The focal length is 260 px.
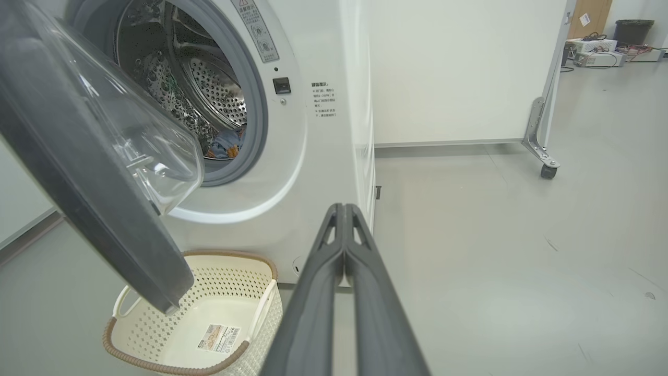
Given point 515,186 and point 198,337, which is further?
point 515,186

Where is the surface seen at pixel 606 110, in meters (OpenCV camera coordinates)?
(1.290, -0.356, 1.155)

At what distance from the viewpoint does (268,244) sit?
50.8cm

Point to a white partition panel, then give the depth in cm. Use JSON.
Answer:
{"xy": [458, 73], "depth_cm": 82.7}

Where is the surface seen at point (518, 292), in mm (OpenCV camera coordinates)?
(393, 225, 534)

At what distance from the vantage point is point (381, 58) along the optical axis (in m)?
0.827

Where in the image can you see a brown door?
[589,16]

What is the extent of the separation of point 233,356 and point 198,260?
0.259m

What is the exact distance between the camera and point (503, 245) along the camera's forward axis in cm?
63.7

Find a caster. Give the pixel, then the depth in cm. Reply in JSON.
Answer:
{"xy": [547, 172], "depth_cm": 82.1}

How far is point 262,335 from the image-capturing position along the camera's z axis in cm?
41.3

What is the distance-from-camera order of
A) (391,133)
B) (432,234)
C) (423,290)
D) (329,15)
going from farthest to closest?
(391,133) > (432,234) > (423,290) > (329,15)

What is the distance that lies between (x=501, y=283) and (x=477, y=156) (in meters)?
0.557

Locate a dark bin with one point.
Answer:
(632, 31)

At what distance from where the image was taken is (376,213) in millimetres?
793

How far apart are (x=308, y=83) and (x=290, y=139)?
9.4 cm

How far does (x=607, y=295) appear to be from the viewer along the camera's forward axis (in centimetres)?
49.9

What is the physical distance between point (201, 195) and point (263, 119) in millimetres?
211

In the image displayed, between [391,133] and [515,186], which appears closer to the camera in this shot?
[515,186]

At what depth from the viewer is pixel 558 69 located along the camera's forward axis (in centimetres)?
78.9

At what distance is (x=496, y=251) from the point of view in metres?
0.626
